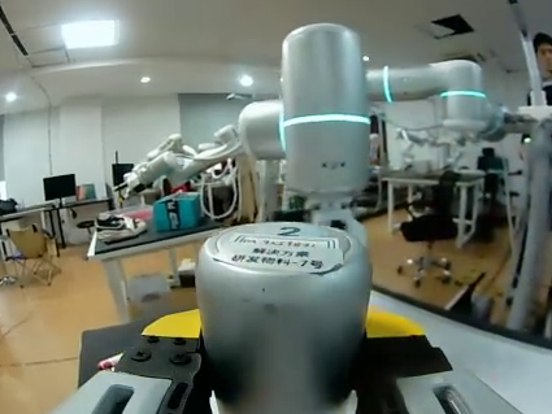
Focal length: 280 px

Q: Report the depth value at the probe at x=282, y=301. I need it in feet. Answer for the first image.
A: 0.2
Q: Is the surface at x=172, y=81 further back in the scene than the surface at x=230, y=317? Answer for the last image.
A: Yes
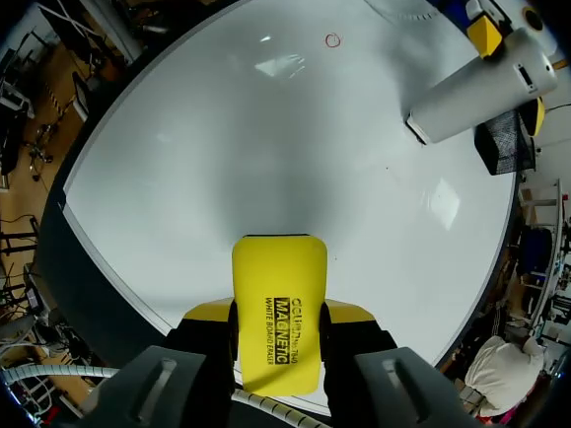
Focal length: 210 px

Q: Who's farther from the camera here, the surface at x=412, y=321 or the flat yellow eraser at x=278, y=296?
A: surface at x=412, y=321
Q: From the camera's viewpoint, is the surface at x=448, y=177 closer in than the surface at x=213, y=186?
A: No
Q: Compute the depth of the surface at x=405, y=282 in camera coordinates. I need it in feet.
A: 0.6
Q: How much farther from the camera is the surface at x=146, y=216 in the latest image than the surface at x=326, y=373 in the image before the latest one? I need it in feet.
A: 0.3
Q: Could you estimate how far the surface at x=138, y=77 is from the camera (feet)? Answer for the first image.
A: 11.2
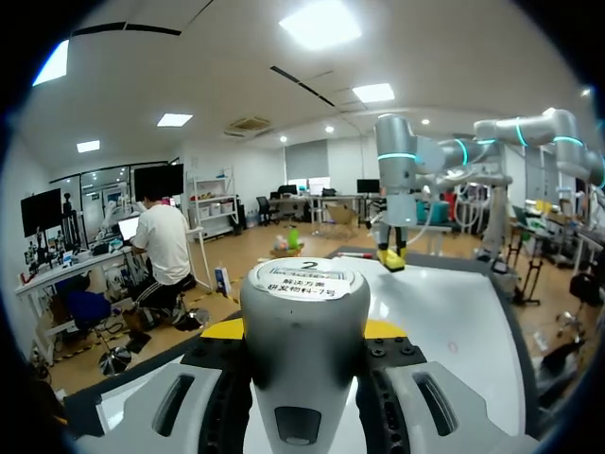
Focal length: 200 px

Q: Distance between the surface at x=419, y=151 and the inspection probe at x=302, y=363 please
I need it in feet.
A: 1.7
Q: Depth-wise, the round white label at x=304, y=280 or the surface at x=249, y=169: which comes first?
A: round white label at x=304, y=280
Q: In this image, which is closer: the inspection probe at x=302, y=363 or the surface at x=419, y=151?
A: inspection probe at x=302, y=363
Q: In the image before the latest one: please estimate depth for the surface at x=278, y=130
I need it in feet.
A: 0.6
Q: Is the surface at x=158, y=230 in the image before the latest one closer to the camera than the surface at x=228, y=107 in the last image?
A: Yes
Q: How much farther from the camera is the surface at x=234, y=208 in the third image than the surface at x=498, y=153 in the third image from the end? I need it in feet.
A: 4.7
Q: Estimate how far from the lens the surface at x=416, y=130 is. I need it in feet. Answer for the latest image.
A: 12.8
